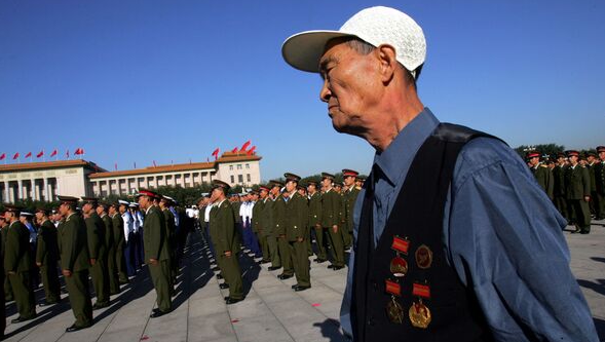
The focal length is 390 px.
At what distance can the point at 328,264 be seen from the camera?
37.6ft

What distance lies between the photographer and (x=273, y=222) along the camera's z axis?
451 inches

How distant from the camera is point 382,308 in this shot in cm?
113

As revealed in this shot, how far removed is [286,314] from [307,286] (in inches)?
72.6

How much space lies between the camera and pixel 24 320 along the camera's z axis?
26.9ft

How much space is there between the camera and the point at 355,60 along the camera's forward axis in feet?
4.25

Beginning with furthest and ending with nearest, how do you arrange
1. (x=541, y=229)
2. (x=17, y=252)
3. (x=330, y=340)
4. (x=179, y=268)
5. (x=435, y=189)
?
(x=179, y=268), (x=17, y=252), (x=330, y=340), (x=435, y=189), (x=541, y=229)

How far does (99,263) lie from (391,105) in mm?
9284

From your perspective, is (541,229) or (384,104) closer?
(541,229)

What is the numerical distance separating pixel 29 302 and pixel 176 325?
392 cm

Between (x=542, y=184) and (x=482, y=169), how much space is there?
48.5 ft

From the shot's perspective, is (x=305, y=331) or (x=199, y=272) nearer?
(x=305, y=331)

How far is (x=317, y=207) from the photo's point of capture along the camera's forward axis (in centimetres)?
1143

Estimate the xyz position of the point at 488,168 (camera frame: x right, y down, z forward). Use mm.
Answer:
(442, -5, 906)

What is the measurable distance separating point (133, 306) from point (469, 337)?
9.00 meters

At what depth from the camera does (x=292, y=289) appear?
8543mm

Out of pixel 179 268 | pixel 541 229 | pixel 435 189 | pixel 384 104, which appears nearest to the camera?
pixel 541 229

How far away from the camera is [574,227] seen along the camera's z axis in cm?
1288

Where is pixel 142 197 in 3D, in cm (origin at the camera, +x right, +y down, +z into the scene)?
(-376, 63, 917)

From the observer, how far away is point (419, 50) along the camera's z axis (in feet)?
4.11

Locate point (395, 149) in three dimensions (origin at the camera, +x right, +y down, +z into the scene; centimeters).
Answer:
(31, -7, 126)

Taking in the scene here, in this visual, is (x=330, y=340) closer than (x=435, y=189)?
No

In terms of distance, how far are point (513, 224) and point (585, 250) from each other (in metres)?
9.97
